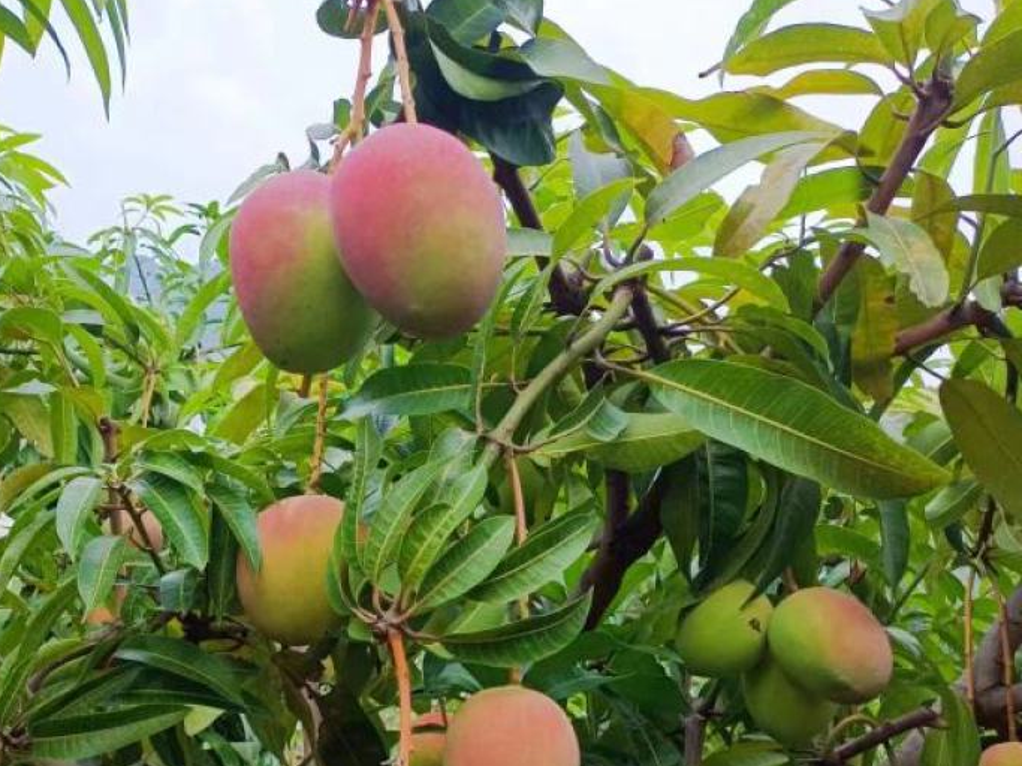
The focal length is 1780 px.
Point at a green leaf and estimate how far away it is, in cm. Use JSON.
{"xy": [792, 428], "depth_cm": 107.3}
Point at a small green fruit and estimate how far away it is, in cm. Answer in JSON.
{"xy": [784, 706], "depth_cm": 133.1}
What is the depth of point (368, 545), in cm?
105.8
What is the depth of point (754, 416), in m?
1.083
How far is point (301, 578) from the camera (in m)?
1.134
